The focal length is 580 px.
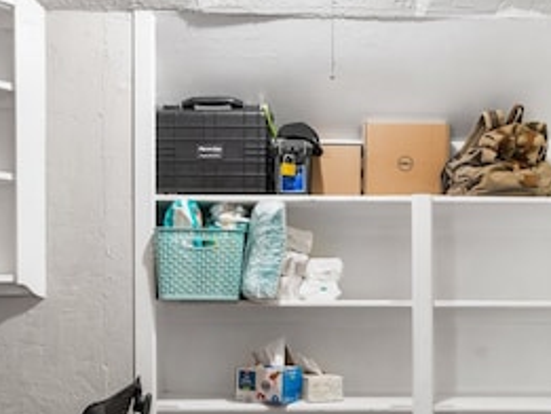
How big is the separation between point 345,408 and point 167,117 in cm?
113

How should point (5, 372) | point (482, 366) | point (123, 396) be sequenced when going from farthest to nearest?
1. point (482, 366)
2. point (5, 372)
3. point (123, 396)

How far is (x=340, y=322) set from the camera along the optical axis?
2218 mm

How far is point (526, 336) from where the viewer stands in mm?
2226

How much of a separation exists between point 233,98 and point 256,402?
43.3 inches

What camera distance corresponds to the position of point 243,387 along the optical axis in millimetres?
1950

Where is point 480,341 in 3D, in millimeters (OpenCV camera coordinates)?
(804, 533, 2229)

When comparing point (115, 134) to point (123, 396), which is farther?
point (115, 134)

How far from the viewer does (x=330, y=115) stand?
2338mm

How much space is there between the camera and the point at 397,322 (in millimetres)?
2218

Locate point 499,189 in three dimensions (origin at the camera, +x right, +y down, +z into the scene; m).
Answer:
(0.76, -0.05, 2.02)

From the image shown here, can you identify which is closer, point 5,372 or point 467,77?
point 5,372

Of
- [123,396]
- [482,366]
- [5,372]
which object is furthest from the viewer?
[482,366]

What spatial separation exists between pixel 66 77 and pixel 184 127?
415 millimetres

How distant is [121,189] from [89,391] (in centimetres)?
68

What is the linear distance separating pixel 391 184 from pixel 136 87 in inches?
36.9

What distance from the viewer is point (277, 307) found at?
6.79 feet

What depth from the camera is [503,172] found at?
2.03m

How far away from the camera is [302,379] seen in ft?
6.29

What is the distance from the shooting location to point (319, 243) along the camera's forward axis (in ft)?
7.46

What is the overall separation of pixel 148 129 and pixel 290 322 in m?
0.87

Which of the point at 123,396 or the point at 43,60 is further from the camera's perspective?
the point at 43,60

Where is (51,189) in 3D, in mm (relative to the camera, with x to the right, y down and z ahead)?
(-738, -46, 1965)
